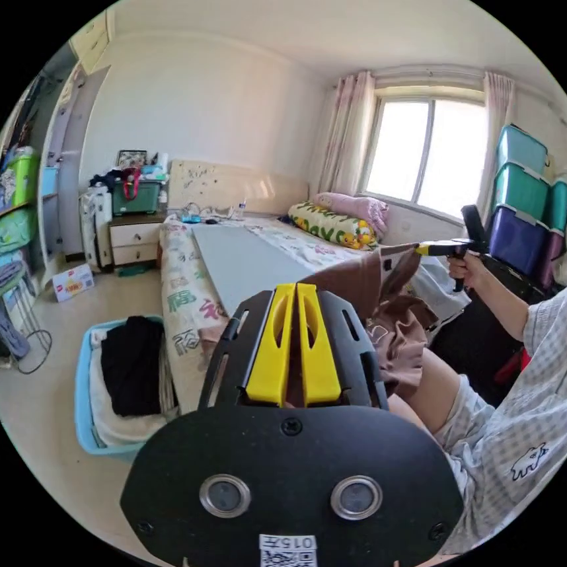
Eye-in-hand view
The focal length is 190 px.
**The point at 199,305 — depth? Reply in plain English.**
About 1.5 ft from the camera.

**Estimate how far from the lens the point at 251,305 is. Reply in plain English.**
Looks like 0.3 ft.

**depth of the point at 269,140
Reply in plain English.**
Its depth is about 5.9 ft.

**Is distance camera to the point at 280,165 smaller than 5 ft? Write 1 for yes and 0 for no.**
0

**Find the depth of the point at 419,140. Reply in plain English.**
The depth is 4.0 ft.

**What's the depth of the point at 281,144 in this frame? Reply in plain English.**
The point at 281,144 sits about 6.3 ft away.

